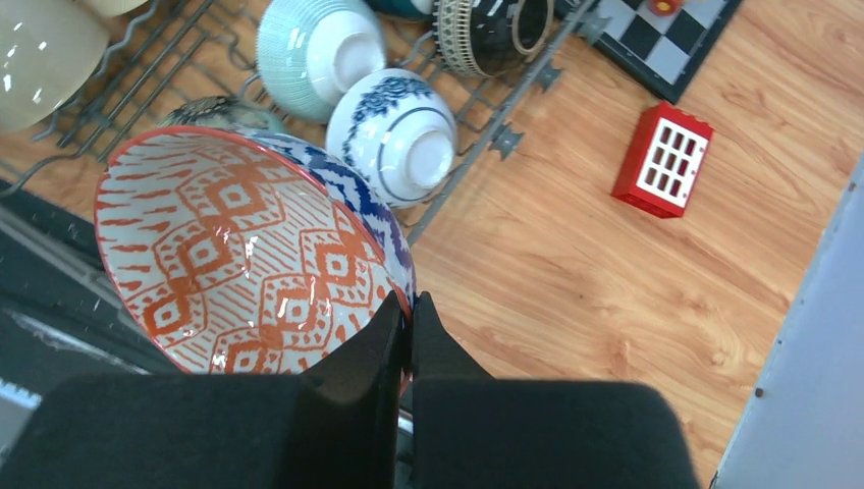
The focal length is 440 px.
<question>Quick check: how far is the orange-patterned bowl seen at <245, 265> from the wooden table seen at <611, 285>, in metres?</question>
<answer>They're about 0.379 m apart.</answer>
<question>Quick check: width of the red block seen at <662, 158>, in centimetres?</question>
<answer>It's about 7.0 cm across.</answer>
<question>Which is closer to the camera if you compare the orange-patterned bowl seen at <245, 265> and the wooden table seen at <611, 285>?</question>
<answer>the orange-patterned bowl</answer>
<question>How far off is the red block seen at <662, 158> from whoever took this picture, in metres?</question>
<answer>Looks like 0.423 m.</answer>
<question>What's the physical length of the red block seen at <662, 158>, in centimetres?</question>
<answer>10.1 cm end to end.</answer>
